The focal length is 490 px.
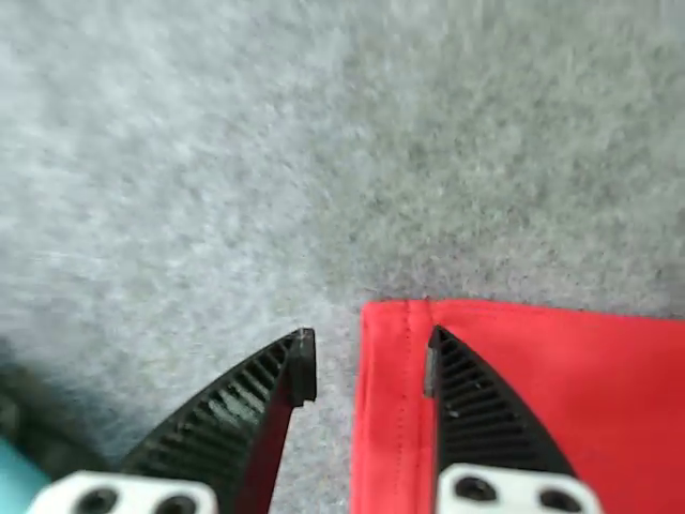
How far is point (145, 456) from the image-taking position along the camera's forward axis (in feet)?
0.273

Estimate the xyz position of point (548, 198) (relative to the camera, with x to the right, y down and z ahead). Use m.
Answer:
(0.057, -0.014, 0.129)

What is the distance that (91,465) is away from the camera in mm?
161

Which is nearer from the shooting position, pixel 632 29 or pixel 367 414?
pixel 632 29

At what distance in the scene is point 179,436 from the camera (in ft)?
0.291

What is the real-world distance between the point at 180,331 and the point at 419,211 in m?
0.081

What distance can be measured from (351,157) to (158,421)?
104 mm

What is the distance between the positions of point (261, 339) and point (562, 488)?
0.093m

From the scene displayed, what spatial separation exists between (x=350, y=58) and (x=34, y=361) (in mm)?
136

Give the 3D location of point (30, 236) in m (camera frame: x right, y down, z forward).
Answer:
(-0.092, -0.005, 0.150)

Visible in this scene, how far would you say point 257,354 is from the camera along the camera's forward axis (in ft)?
0.377

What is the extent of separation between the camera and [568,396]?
0.131 m

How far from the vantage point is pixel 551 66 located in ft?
0.401

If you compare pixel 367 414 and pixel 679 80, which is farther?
pixel 367 414

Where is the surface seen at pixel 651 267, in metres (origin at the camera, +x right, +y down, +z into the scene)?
(0.084, 0.004, 0.129)

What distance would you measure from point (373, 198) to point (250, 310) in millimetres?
49

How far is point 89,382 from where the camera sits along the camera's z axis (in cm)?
15.8

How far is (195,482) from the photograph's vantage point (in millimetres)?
78

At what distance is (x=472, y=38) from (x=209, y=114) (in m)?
0.072

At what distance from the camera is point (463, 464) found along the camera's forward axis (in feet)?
0.263
